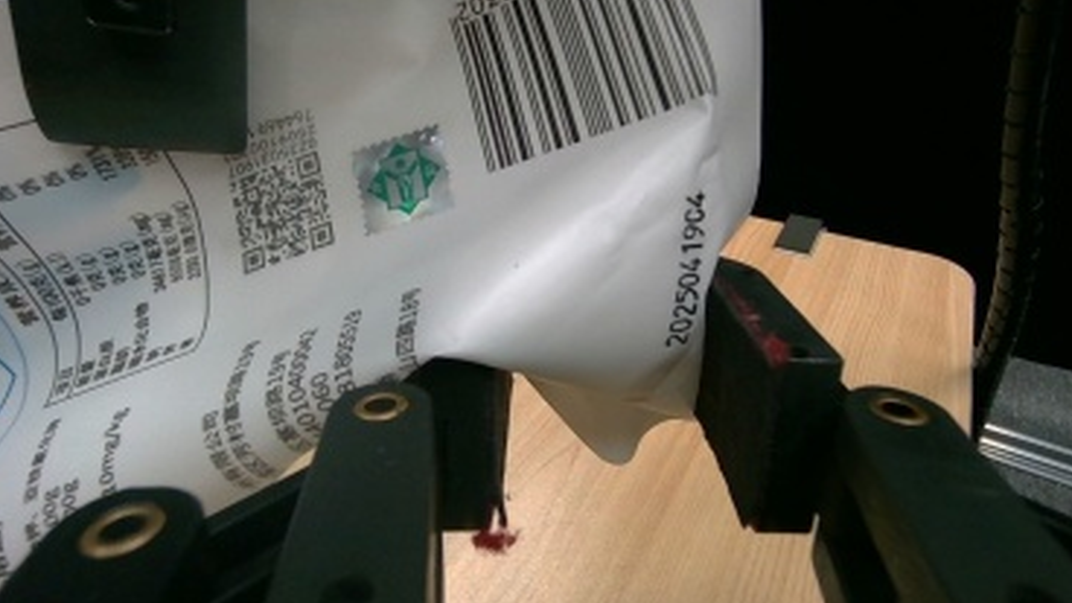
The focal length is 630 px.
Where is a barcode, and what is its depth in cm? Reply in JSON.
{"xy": [584, 56], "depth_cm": 7.6}
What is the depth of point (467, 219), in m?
0.077
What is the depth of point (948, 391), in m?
0.267
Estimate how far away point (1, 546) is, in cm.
7.7
